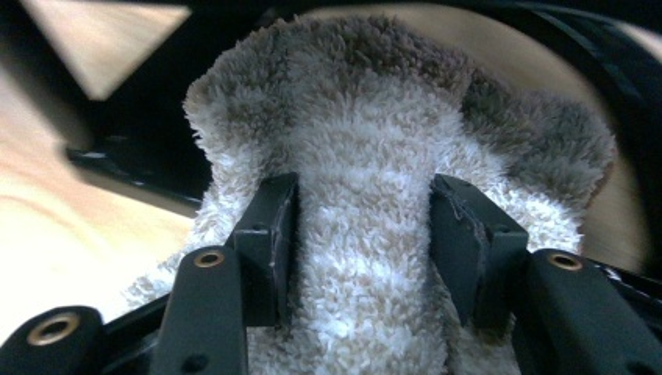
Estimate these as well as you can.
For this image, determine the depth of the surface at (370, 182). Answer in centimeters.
9.3 centimeters
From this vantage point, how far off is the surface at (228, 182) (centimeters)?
10.0 centimeters
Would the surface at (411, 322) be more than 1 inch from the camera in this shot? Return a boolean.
true
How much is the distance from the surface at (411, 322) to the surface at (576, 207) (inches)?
2.5 inches
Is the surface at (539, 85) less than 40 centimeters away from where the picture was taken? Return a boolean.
true
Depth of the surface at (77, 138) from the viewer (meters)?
0.128 meters
